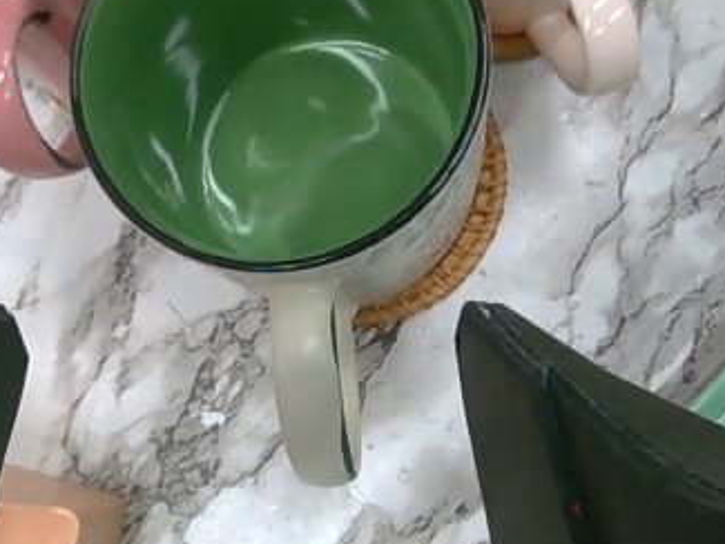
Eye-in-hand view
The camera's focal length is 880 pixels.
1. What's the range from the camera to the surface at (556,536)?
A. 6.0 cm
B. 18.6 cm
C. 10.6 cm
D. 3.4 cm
C. 10.6 cm
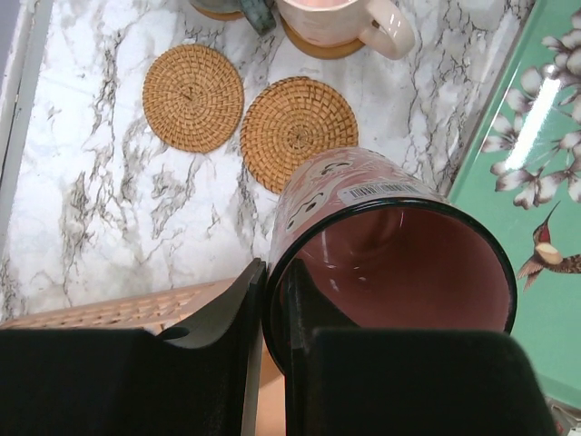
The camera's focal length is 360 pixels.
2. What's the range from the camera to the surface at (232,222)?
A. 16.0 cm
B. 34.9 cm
B. 34.9 cm
